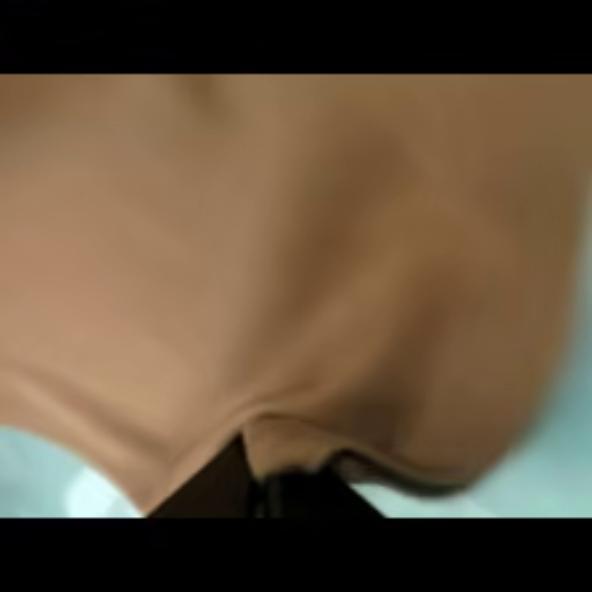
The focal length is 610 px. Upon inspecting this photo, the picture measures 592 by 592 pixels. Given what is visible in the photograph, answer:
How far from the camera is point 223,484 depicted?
0.15 metres
